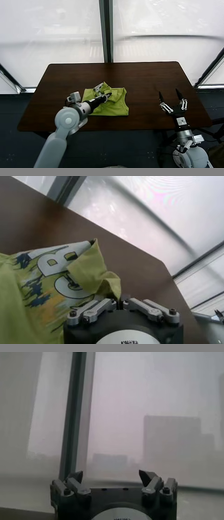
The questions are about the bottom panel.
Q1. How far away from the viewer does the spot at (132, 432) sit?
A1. approx. 0.947 m

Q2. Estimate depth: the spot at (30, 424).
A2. approx. 0.969 m

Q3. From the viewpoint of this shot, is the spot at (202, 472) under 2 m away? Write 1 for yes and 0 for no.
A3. 1

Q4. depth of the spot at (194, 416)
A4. approx. 0.969 m

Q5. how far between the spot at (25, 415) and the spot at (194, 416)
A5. approx. 1.104 m

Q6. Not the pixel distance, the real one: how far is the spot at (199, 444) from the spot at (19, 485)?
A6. approx. 1.133 m

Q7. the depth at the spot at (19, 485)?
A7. approx. 0.887 m

